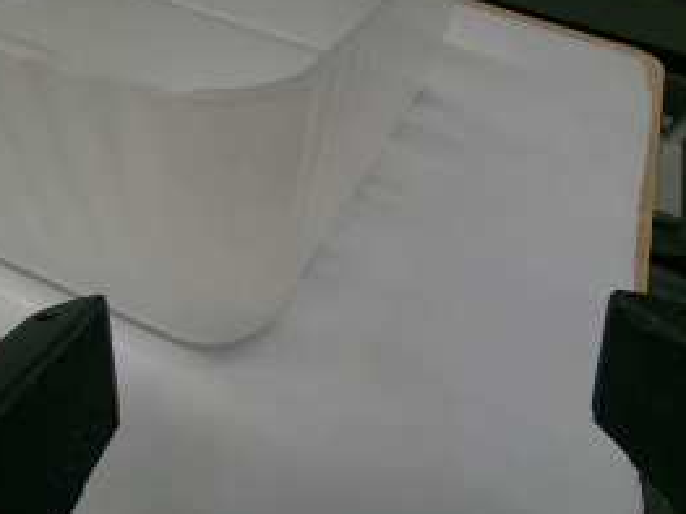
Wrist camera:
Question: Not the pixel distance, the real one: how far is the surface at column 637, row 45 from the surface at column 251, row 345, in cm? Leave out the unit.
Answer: 182.6

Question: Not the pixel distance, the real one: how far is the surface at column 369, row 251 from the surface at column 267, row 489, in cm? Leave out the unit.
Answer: 9.8

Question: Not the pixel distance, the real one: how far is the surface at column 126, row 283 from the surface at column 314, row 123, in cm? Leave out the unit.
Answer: 7.1

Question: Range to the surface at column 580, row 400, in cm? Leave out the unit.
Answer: 18.4

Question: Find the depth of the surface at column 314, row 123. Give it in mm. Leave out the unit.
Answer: 120

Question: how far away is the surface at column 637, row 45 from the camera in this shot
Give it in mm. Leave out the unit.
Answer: 1666

